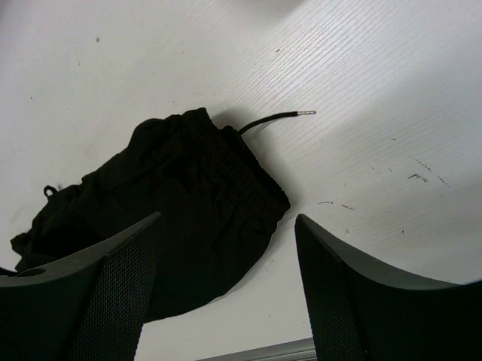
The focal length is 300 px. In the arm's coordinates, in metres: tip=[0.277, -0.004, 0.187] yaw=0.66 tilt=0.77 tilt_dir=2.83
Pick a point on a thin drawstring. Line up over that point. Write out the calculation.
Thin drawstring: at (290, 114)
Going straight down, the gripper lands at: (321, 160)
Error right in the picture ≈ -0.035 m
Error up in the picture ≈ 0.045 m
Picture right, in the arm's axes = (cos(yaw), sin(yaw)) = (cos(0.66), sin(0.66)) = (0.790, 0.613)
Picture up, in the arm's axes = (-sin(yaw), cos(yaw)) = (-0.613, 0.790)
Move = error right × picture right + error up × picture up = -0.035 × (0.790, 0.613) + 0.045 × (-0.613, 0.790) = (-0.055, 0.014) m
Target = tip + move = (0.277, -0.004) + (-0.055, 0.014) = (0.222, 0.010) m
Length of the move = √((-0.055)² + 0.014²) = 0.057 m
Lined up already (within 0.02 m)? 0.057 ≥ 0.02, so no
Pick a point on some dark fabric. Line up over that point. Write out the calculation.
Dark fabric: at (186, 169)
Going straight down, the gripper lands at: (321, 160)
Error right in the picture ≈ -0.131 m
Error up in the picture ≈ -0.014 m
Picture right, in the arm's axes = (cos(yaw), sin(yaw)) = (cos(0.66), sin(0.66)) = (0.790, 0.613)
Picture up, in the arm's axes = (-sin(yaw), cos(yaw)) = (-0.613, 0.790)
Move = error right × picture right + error up × picture up = -0.131 × (0.790, 0.613) + (-0.014) × (-0.613, 0.790) = (-0.095, -0.091) m
Target = tip + move = (0.277, -0.004) + (-0.095, -0.091) = (0.182, -0.095) m
Length of the move = √((-0.095)² + (-0.091)²) = 0.132 m
Lined up already (within 0.02 m)? 0.132 ≥ 0.02, so no
